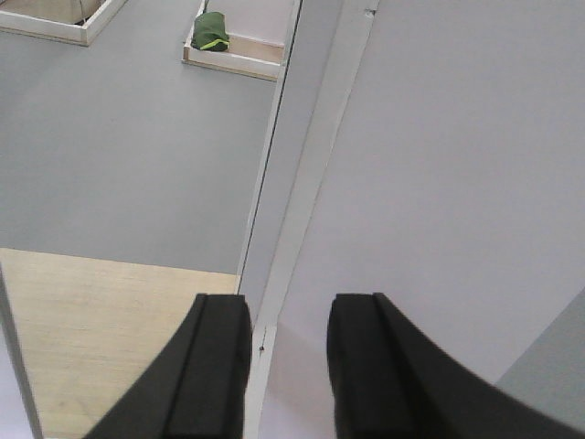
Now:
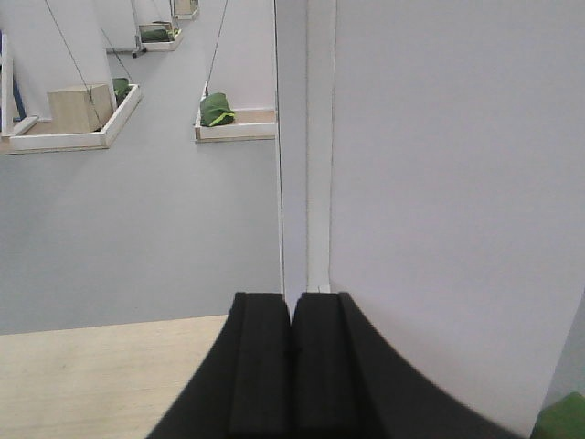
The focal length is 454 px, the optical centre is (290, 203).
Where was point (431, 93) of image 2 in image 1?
[421, 194]
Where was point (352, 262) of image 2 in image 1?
[303, 312]
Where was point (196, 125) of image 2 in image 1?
[187, 44]
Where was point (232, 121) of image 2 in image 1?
[225, 49]
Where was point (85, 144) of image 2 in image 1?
[64, 35]
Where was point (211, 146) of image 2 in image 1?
[198, 72]
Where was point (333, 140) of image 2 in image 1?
[312, 213]
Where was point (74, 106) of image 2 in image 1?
out of view
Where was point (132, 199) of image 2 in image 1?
[103, 115]
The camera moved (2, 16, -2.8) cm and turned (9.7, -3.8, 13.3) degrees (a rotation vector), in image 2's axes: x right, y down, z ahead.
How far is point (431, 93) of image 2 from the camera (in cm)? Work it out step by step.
Same point in image 1: (421, 194)
Lens distortion: small
With the camera's turn undone = (421, 194) rotated by (-9.7, 3.8, -13.3) degrees = (458, 237)
Parallax in y = 237 - 93 = 144 px
Pixels from centre = 237 - 203 = 34 px
Depth = (focal length × move down - pixels from centre × move ahead) / parallax = (454 × 16 - 34 × (-2.8)) / 144 = (7264 - (-95.2)) / 144 = 7359.2 / 144 = 51.1 cm
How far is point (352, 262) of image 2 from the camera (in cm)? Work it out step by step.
Same point in image 1: (303, 312)
Lens distortion: small
With the camera's turn undone = (303, 312) rotated by (-9.7, 3.8, -13.3) degrees = (370, 388)
Parallax in y = 388 - 262 = 126 px
Pixels from centre = 388 - 203 = 185 px
Depth = (focal length × move down - pixels from centre × move ahead) / parallax = (454 × 16 - 185 × (-2.8)) / 126 = (7264 - (-518)) / 126 = 7782 / 126 = 61.8 cm
